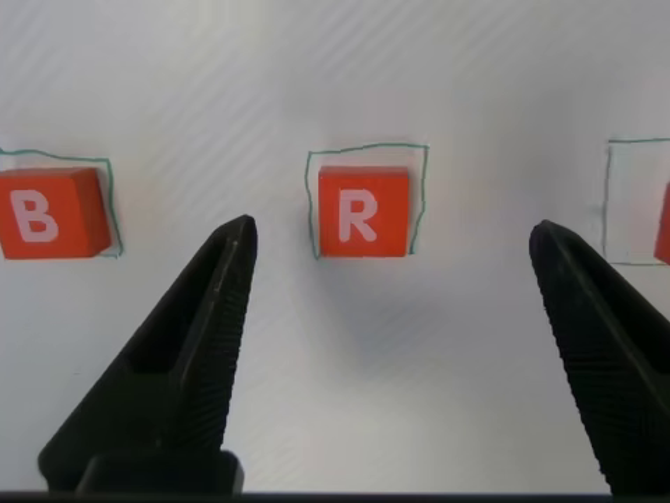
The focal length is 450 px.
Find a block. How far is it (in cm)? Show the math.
Pixel: (48, 207)
Opposite edges: (44, 168), (49, 257)
Size in pixels = √((49 − 44)² + (257 − 168)²) = 89 px
Physical size ≈ 3.0 cm
Depth = focal length × physical size ÷ size in pixels = 450 × 3.0 ÷ 89 = 15.2 cm
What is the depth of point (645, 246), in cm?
17.0
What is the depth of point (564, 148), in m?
0.158
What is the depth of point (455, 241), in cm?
16.8
